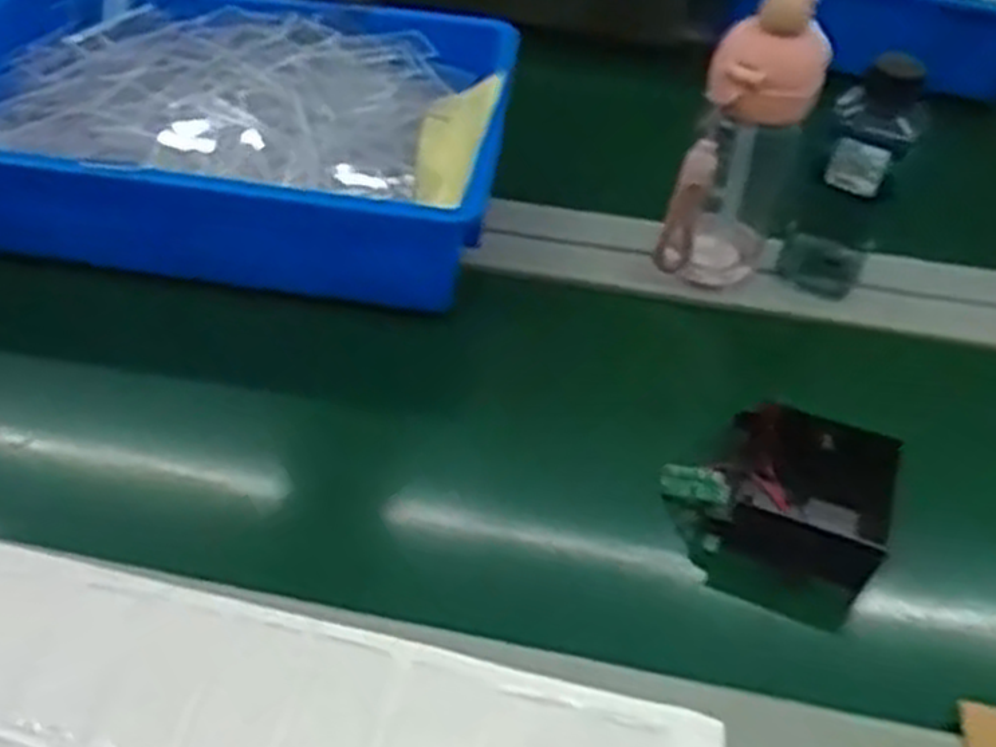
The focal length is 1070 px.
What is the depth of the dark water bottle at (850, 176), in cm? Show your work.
Endpoints: (902, 55), (804, 292)
Actual size ≈ 16.9 cm
Size in the image = √((902 − 804)² + (292 − 55)²) = 256 px
Depth = focal length × actual size ÷ size in the image = 1070 × 16.9 ÷ 256 = 70.6 cm
